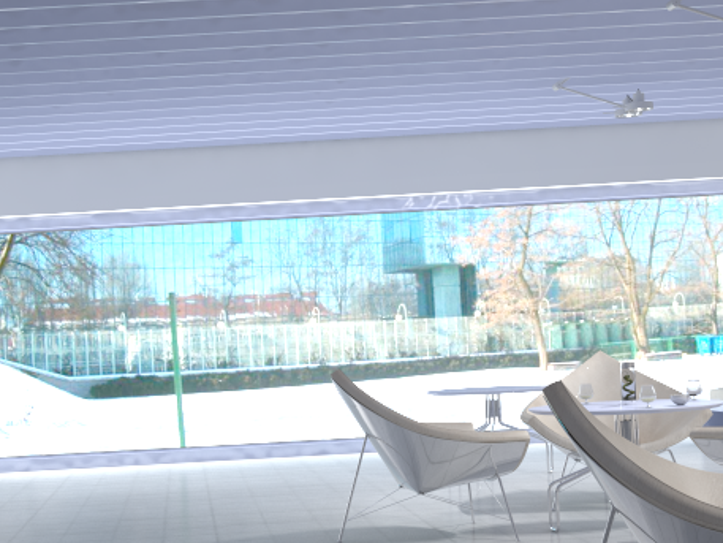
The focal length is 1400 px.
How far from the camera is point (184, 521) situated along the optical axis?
709 cm

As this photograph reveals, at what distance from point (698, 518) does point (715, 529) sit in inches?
1.5

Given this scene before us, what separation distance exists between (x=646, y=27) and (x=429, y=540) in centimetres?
344

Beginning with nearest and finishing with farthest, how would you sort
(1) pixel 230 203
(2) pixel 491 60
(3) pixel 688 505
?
(3) pixel 688 505, (2) pixel 491 60, (1) pixel 230 203

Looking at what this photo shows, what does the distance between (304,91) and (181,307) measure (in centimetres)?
417

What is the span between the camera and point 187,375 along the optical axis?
41.3 feet

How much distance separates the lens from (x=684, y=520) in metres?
2.86

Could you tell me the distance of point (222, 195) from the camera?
10.9 metres

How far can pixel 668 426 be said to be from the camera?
7278 mm

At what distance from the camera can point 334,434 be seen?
41.7 ft

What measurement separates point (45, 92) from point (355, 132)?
3.27 m

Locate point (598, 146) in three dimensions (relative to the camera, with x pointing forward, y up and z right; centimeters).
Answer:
(1134, 95, 182)

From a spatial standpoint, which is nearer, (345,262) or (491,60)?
(491,60)

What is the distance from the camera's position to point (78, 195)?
10803 mm

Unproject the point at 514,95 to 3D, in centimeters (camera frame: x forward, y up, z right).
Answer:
(980, 117, 101)

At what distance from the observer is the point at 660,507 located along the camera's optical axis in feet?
9.50

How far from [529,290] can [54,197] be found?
4544mm

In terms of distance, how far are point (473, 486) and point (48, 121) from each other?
3.76 m

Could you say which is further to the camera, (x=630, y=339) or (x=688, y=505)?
(x=630, y=339)

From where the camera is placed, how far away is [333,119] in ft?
33.9

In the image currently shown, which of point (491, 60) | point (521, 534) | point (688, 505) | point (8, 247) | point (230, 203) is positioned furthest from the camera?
point (8, 247)

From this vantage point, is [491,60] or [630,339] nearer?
[491,60]

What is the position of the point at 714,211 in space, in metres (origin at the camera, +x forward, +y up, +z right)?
(13.28, 0.52, 3.15)
